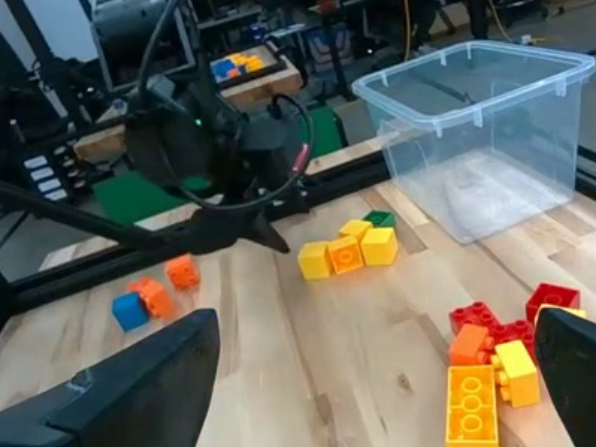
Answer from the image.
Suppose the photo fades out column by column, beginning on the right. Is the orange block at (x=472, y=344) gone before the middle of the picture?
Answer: yes
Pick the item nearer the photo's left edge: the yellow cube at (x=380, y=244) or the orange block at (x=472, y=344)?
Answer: the yellow cube
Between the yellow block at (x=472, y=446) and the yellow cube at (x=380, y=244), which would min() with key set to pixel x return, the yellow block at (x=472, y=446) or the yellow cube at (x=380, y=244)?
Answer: the yellow cube
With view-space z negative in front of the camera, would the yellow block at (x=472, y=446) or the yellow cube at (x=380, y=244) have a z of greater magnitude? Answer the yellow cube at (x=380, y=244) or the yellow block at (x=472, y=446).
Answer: the yellow cube
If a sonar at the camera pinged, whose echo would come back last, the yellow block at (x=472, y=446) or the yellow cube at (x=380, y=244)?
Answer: the yellow cube
